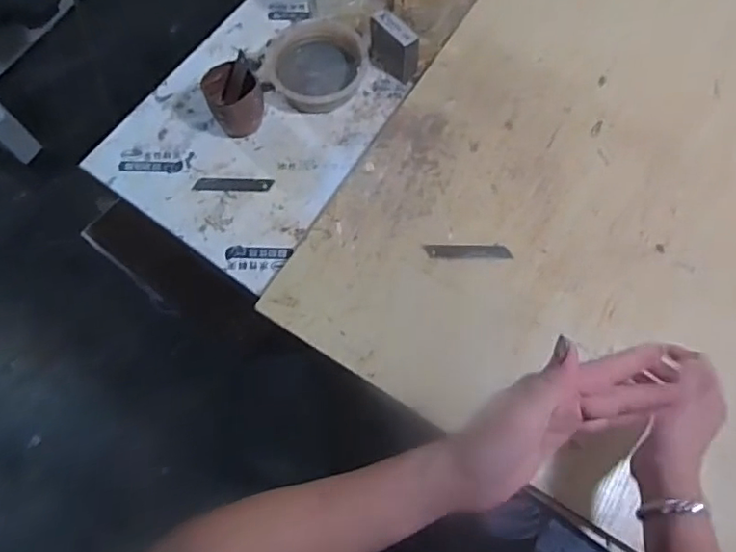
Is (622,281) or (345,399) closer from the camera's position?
(622,281)

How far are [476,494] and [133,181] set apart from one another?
577 mm

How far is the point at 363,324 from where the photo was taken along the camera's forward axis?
642mm

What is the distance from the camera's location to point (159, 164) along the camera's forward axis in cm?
73.2

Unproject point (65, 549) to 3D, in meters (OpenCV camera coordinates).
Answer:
(-0.794, 0.717, 1.439)

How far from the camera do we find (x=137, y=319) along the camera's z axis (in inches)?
55.97

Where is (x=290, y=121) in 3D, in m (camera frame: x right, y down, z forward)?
(-0.102, -0.202, 0.750)

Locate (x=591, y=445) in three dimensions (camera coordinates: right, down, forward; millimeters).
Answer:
(231, 176, 581)

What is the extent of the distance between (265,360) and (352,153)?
80.5 centimetres

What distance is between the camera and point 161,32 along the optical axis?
182.0 cm

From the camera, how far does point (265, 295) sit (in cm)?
65.2

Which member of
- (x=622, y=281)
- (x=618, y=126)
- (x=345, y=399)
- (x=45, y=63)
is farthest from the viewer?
(x=45, y=63)

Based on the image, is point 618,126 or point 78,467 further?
point 78,467

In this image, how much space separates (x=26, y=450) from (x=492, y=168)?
55.18 inches

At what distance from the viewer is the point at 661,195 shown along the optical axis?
2.279 feet

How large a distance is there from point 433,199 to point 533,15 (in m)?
0.329

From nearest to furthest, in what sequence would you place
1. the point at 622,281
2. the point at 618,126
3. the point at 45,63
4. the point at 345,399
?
1. the point at 622,281
2. the point at 618,126
3. the point at 345,399
4. the point at 45,63

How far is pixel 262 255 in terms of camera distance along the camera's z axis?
684 millimetres

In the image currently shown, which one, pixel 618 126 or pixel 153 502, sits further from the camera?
pixel 153 502

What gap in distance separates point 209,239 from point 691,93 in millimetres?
640

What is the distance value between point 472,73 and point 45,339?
1.345 m

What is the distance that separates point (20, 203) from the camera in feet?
5.394

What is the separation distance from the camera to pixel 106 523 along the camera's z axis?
4.772 feet
